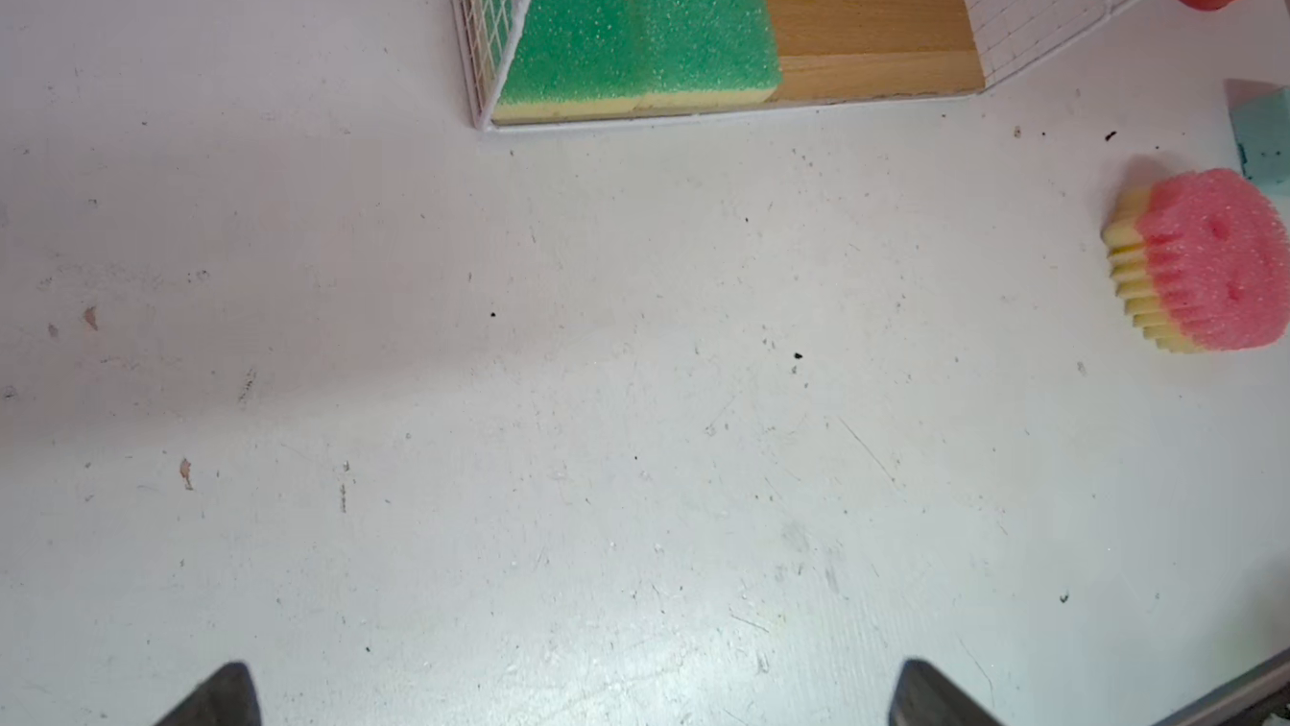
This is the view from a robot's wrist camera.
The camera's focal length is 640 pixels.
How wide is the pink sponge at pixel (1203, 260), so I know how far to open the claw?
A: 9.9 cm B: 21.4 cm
A
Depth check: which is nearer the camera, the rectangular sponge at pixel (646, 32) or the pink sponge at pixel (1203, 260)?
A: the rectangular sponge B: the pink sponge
A
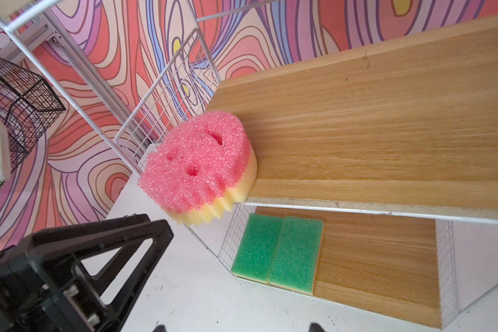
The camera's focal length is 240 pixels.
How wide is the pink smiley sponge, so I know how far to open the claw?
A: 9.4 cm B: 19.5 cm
A
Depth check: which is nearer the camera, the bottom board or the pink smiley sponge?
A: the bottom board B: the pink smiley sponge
B
